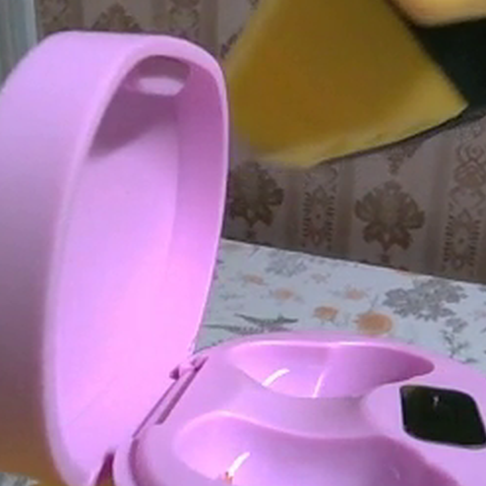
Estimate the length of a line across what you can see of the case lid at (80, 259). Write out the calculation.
Physical size ≈ 3.5 cm
Opposite edges: (44, 481), (118, 36)
Apparent size = √((118 - 44)² + (481 - 36)²) = 451 px
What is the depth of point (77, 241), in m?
0.077
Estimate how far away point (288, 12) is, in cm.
16.6
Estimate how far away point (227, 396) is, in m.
0.076
